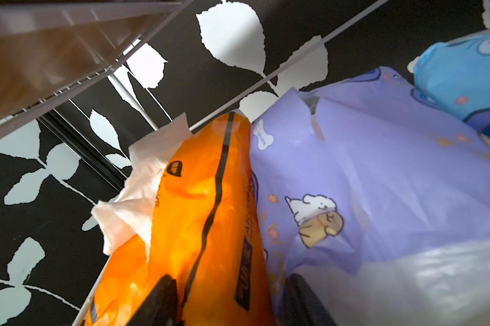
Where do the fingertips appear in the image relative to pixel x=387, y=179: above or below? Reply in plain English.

In the image, the fingertips are below pixel x=387, y=179.

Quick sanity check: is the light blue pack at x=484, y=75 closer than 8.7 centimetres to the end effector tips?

no

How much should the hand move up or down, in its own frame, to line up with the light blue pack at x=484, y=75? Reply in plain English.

You'd move 7.4 centimetres up.

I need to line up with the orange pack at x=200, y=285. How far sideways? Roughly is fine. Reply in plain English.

Just about 1 centimetre left.

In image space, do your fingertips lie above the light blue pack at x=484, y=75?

No.

